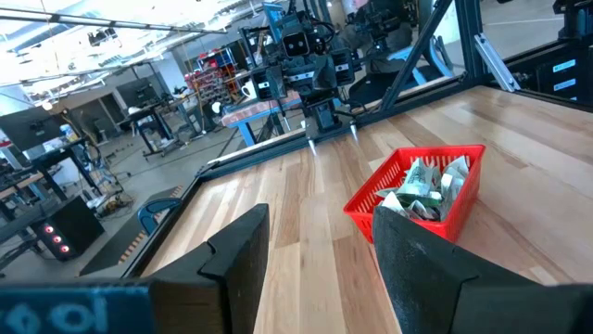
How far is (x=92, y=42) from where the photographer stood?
3657 mm

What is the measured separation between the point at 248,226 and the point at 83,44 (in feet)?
15.432

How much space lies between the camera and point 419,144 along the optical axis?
1.776 feet

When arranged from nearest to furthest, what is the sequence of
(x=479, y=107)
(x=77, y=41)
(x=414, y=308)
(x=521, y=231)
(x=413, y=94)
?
(x=414, y=308)
(x=521, y=231)
(x=479, y=107)
(x=413, y=94)
(x=77, y=41)

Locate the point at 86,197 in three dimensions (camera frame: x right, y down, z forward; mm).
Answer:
(-2452, 317, 3437)

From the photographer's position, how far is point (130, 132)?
418.0 centimetres

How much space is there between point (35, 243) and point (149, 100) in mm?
2101

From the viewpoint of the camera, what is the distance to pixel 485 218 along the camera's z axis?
0.326 m

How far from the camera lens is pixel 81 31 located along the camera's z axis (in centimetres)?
359.5

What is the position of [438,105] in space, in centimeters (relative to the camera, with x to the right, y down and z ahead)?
(31.7, -14.6, 67.7)

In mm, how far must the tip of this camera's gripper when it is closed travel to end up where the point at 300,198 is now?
419

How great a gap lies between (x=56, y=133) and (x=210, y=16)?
2.288 m

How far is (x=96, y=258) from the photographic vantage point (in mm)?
2449

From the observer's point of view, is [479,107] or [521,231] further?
[479,107]

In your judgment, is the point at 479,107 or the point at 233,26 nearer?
the point at 479,107

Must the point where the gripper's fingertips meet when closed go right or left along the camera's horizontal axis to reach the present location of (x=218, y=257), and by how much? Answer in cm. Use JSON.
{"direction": "left", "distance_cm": 2.8}

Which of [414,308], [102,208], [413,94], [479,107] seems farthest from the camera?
[102,208]

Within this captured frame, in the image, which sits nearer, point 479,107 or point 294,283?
point 294,283

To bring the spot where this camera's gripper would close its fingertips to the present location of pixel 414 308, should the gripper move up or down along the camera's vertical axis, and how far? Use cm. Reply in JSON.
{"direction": "down", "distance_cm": 1.7}

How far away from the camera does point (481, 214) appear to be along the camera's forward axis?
1.092 ft

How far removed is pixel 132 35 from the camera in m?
3.793

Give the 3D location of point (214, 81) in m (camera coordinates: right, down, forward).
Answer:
(-1.145, -1.202, 4.073)

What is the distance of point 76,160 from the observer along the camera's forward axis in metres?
3.444

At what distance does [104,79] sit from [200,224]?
422.1cm

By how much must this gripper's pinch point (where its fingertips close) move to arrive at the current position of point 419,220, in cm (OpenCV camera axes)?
(10.2, 2.8, 17.0)

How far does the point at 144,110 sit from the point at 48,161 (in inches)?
49.72

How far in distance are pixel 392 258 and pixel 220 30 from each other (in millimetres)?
4460
